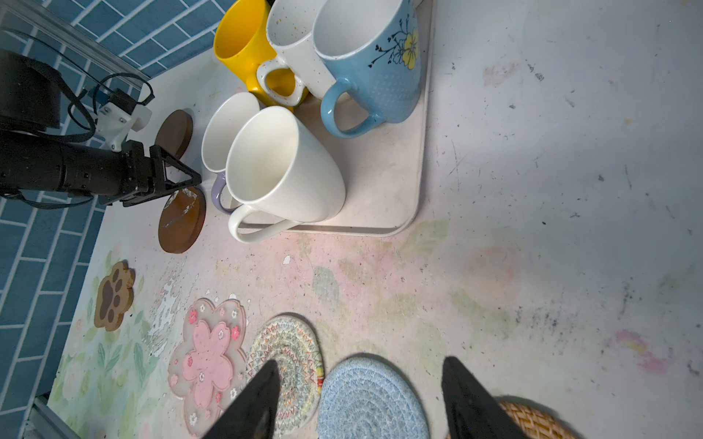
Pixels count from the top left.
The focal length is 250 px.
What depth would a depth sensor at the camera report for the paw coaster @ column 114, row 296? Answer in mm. roughly 459 mm
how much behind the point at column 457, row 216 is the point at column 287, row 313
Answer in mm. roughly 59 mm
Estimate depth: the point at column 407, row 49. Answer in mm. roughly 195 mm
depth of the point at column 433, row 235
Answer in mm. roughly 235 mm
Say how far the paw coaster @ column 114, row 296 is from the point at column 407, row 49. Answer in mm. roughly 613 mm
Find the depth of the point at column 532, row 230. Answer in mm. roughly 202 mm
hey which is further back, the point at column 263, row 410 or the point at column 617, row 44 the point at column 617, row 44
